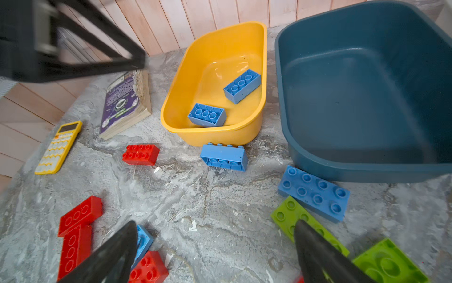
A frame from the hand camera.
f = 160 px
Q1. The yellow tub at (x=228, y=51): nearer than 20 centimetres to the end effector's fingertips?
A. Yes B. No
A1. B

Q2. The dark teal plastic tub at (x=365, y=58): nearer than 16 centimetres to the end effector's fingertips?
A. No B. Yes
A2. A

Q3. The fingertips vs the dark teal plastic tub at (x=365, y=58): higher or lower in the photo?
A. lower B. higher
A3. A

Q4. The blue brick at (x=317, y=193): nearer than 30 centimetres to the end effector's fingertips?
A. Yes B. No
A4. A

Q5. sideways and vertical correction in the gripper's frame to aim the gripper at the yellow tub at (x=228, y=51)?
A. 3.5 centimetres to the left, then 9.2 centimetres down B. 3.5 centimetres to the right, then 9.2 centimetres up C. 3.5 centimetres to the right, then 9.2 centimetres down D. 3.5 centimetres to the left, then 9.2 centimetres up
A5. B

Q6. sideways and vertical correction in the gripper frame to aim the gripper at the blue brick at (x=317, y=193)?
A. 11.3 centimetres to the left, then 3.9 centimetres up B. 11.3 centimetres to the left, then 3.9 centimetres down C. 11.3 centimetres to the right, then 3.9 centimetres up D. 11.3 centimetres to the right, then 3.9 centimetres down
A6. D

